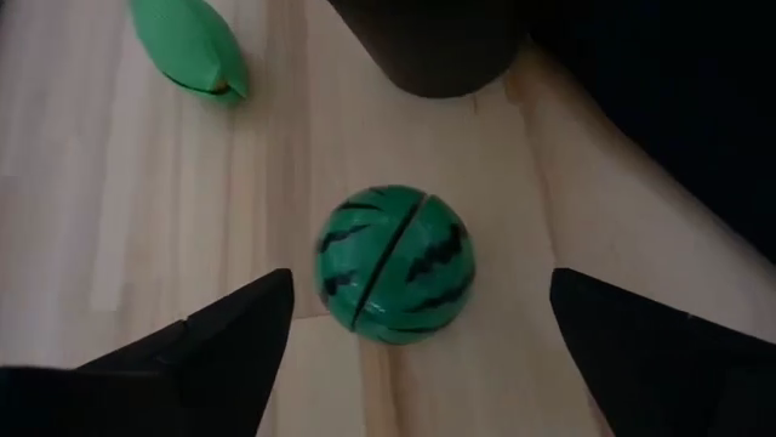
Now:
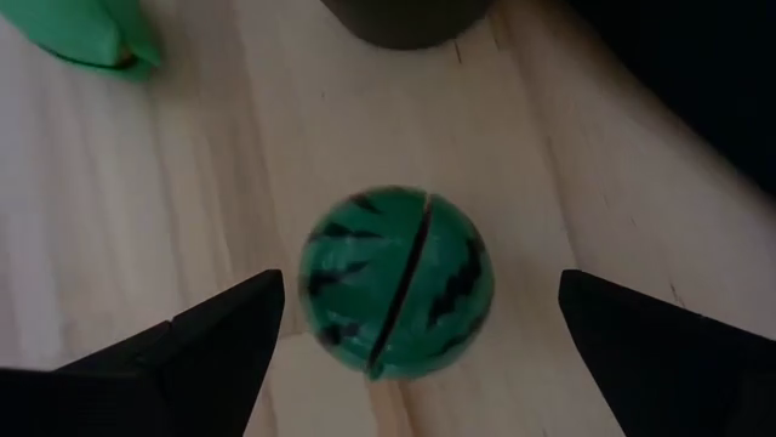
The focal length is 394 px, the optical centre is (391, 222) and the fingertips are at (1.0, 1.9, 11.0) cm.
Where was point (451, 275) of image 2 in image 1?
[430, 246]
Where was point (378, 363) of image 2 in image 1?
[362, 315]
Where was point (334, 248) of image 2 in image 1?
[344, 218]
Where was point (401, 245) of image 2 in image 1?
[395, 219]
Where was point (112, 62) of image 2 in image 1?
[211, 88]
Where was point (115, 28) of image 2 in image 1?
[219, 64]
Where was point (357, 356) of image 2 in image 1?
[346, 311]
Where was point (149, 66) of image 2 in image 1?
[237, 96]
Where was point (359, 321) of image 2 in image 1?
[353, 273]
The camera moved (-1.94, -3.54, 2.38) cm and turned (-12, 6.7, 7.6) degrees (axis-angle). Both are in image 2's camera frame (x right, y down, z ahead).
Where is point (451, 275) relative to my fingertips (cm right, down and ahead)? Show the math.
Same point in image 1: (430, 246)
Lens distortion: small
With the camera's turn undone = (430, 246) rotated by (12, -6.7, -7.6) degrees = (381, 161)
Parallax in y = 161 - 275 = -114 px
Pixels from centre = 161 - 222 = -61 px
Depth = (focal length × move down - pixels from centre × move ahead) / parallax = (394 × (-3.54) - (-61) × 2.38) / (-114) = (-1394.76 - (-145.18)) / (-114) = -1249.58 / (-114) = 11.0 cm
Right of the camera = (x - centre x) × depth / focal length = (451 - 391) × 11.0 / 394 = 1.7 cm
Down from the camera = (y - centre y) × depth / focal length = (275 - 222) × 11.0 / 394 = 1.5 cm
From the fingertips = (right, down, depth) - fingertips = (1.7, 1.5, 11.0) - (1.0, 1.9, 11.0) = (0.7, -0.4, 0.0) cm
Is that point where the fingertips would close? yes
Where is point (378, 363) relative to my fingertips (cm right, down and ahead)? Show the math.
Same point in image 1: (362, 315)
Lens distortion: small
With the camera's turn undone = (362, 315) rotated by (12, -6.7, -7.6) degrees = (324, 238)
Parallax in y = 238 - 363 = -125 px
Pixels from centre = 238 - 222 = 16 px
Depth = (focal length × move down - pixels from centre × move ahead) / parallax = (394 × (-3.54) - 16 × 2.38) / (-125) = (-1394.76 - 38.08) / (-125) = -1432.84 / (-125) = 11.5 cm
Right of the camera = (x - centre x) × depth / focal length = (378 - 391) × 11.5 / 394 = -0.4 cm
Down from the camera = (y - centre y) × depth / focal length = (363 - 222) × 11.5 / 394 = 4.1 cm
From the fingertips = (right, down, depth) - fingertips = (-0.4, 4.1, 11.5) - (1.0, 1.9, 11.0) = (-1.4, 2.2, 0.5) cm
Is that point where the fingertips would close? no
